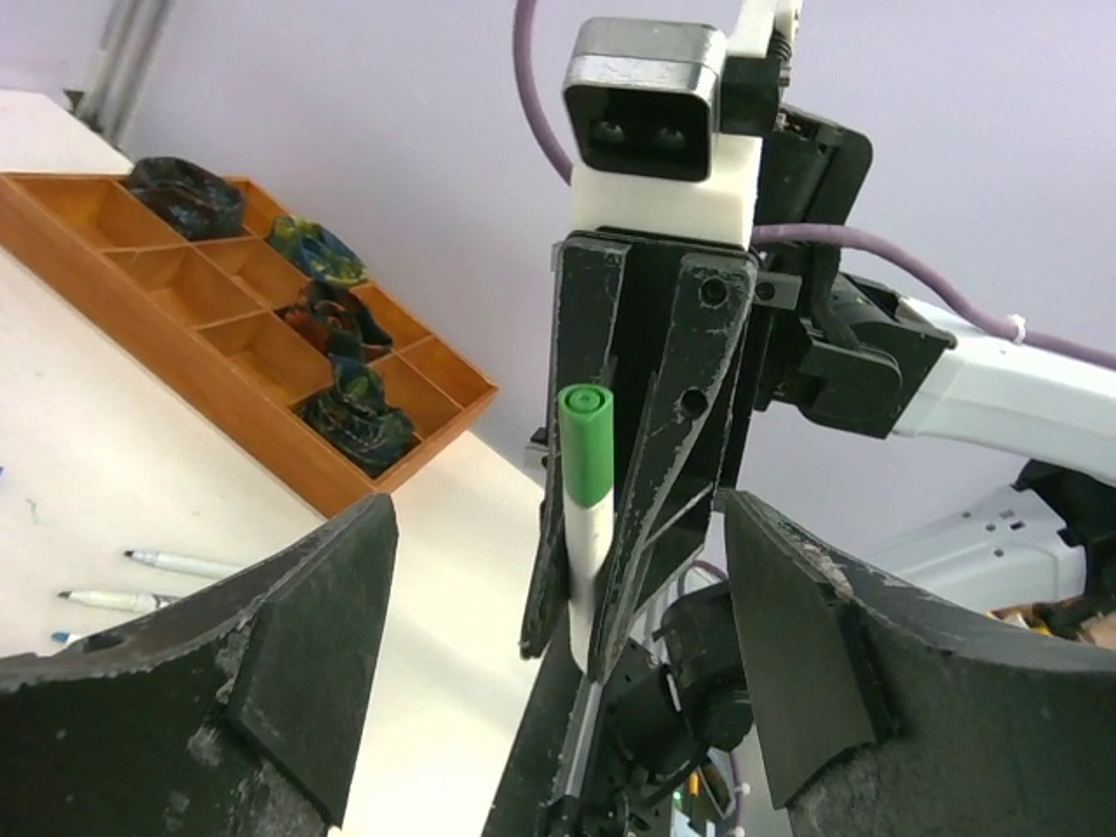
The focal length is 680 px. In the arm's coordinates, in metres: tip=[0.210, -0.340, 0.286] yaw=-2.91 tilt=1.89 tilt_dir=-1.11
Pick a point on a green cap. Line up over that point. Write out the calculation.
Green cap: pixel (583, 401)
Spot straight below the gripper: below the image
Gap right in the image ~ -0.006 m
Gap up in the image ~ 0.014 m
Image right, in the arm's axes = (cos(yaw), sin(yaw)) = (cos(-2.91), sin(-2.91)) = (-0.973, -0.230)
Image up, in the arm's axes = (-sin(yaw), cos(yaw)) = (0.230, -0.973)
Move = gap right * image right + gap up * image up = -0.006 * (-0.973, -0.230) + 0.014 * (0.230, -0.973) = (0.009, -0.012) m
New position = tip + move = (0.210, -0.340) + (0.009, -0.012) = (0.219, -0.352) m
Distance to move = sqrt(0.009**2 + (-0.012)**2) = 0.015 m
Already lined up (within 0.02 m)? 0.015 < 0.02, so yes
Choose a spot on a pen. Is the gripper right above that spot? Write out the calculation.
Pen: pixel (129, 602)
Spot straight below the gripper: below the image
Gap right in the image ~ -0.094 m
Gap up in the image ~ 0.146 m
Image right, in the arm's axes = (cos(yaw), sin(yaw)) = (cos(-2.91), sin(-2.91)) = (-0.973, -0.230)
Image up, in the arm's axes = (-sin(yaw), cos(yaw)) = (0.230, -0.973)
Move = gap right * image right + gap up * image up = -0.094 * (-0.973, -0.230) + 0.146 * (0.230, -0.973) = (0.125, -0.120) m
New position = tip + move = (0.210, -0.340) + (0.125, -0.120) = (0.335, -0.460) m
Distance to move = sqrt(0.125**2 + (-0.120)**2) = 0.173 m
Lined up (within 0.02 m)? 0.173 >= 0.02, so no
